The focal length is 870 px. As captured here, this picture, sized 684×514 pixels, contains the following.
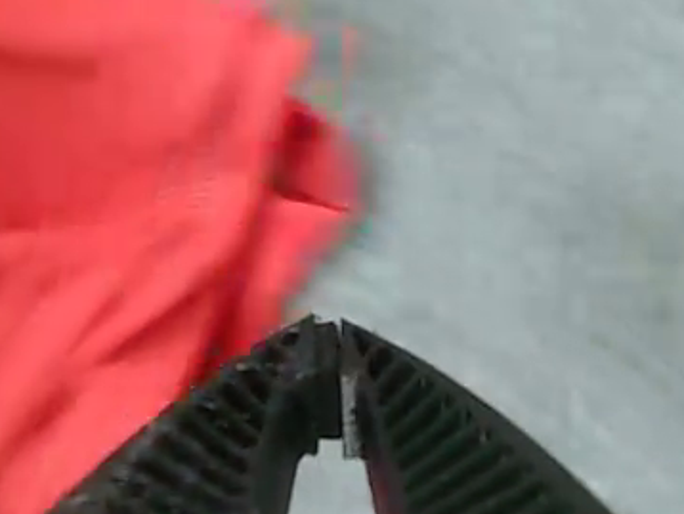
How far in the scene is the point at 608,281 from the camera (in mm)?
219

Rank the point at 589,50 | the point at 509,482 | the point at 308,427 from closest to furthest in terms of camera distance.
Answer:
the point at 509,482 < the point at 308,427 < the point at 589,50

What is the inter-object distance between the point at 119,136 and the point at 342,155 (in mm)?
56

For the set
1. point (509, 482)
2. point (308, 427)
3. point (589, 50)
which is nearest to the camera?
point (509, 482)

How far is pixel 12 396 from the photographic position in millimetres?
224

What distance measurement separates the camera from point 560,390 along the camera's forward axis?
0.724ft

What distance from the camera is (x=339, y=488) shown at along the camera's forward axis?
224 millimetres

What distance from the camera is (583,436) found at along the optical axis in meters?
0.221

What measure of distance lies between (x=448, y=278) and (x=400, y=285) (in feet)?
0.041

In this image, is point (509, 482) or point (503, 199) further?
point (503, 199)

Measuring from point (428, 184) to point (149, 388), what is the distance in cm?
8.7

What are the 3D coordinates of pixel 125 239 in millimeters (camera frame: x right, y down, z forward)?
(-55, -4, 223)

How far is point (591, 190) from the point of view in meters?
0.218

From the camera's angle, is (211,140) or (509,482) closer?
(509,482)

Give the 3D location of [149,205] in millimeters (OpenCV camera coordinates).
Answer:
(-48, -13, 222)

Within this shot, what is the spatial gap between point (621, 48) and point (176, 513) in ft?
0.559

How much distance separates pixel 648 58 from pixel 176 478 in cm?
16.9

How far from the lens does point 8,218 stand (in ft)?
0.733

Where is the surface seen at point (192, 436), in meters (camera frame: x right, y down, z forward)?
(-0.018, 0.022, 0.106)

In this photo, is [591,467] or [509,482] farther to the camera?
[591,467]

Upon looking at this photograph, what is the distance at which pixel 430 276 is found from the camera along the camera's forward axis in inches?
8.68

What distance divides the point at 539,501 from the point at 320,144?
14.0 cm

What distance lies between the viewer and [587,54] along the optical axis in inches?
8.50
